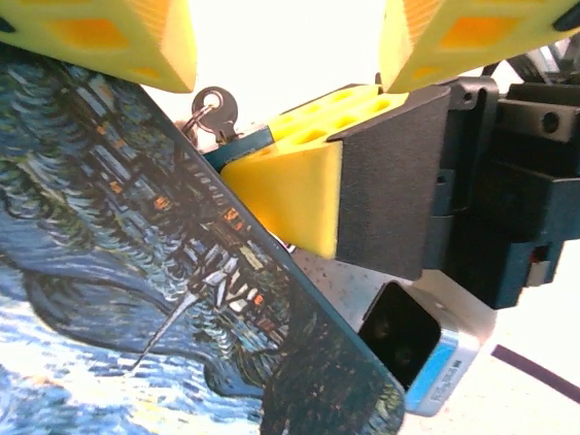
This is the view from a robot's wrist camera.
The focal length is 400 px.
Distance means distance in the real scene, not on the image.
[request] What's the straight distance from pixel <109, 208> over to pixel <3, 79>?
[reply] Approximately 1.2in.
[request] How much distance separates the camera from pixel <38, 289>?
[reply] Approximately 3.1in.
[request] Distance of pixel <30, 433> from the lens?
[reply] Approximately 3.1in.
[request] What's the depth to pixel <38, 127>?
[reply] Approximately 3.0in.
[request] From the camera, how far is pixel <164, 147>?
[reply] Approximately 3.6in.
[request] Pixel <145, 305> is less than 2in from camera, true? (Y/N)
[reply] N.
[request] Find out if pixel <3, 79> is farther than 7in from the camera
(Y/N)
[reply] N.
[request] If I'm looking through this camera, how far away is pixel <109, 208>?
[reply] Approximately 3.3in.
